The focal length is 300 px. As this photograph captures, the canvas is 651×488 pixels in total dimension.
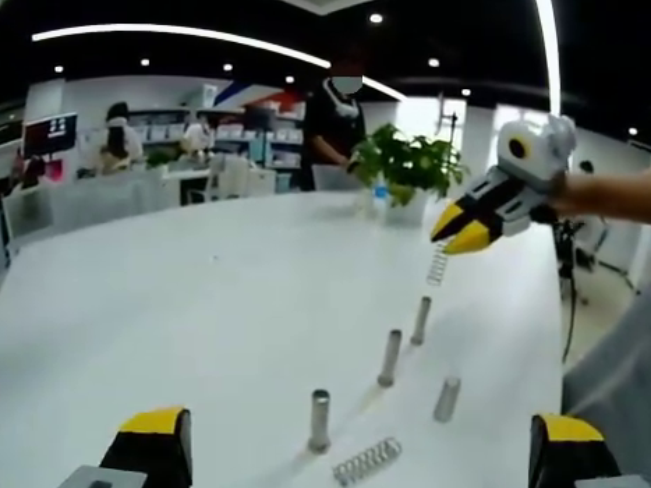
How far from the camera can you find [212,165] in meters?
2.673

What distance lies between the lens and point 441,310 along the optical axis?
39.8 centimetres

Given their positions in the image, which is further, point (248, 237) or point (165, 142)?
point (165, 142)

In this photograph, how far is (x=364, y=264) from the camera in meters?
0.561

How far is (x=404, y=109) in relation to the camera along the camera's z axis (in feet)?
16.194

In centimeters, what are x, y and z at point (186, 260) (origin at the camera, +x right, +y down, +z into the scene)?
(-27.4, 2.4, 53.4)

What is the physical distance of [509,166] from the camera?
27.6cm

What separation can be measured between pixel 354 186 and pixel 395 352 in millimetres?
1408

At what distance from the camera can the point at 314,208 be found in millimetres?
1083

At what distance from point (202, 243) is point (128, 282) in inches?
9.06

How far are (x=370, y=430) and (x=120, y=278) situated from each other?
47.8cm

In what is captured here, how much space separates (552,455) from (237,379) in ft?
0.849

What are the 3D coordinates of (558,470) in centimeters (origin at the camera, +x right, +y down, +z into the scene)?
(6.4, 6.3, 4.4)

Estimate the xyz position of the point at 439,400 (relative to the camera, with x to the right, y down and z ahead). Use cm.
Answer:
(10.2, 14.3, 22.7)

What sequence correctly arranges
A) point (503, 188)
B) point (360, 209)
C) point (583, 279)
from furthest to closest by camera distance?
1. point (583, 279)
2. point (360, 209)
3. point (503, 188)

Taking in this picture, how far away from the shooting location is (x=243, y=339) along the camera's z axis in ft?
1.028

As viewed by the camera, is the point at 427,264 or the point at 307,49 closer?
the point at 427,264

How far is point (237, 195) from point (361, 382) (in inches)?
108.25

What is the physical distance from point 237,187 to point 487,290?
2.639 meters

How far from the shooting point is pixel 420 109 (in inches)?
187.27

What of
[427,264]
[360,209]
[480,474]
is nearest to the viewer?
[480,474]

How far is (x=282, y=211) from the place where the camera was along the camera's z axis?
101.2cm
